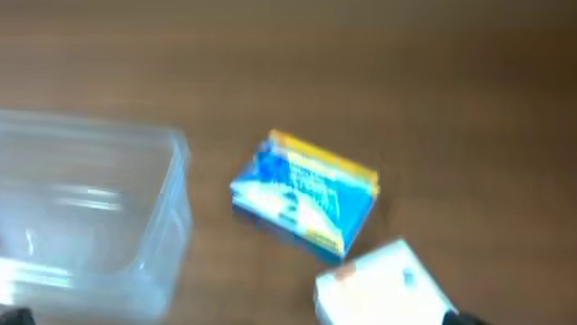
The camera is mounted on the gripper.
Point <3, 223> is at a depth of 378 millimetres.
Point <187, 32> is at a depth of 579 millimetres.
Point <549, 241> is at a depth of 383 millimetres.
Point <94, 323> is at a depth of 322 millimetres.
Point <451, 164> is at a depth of 436 millimetres.
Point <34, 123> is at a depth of 380 millimetres.
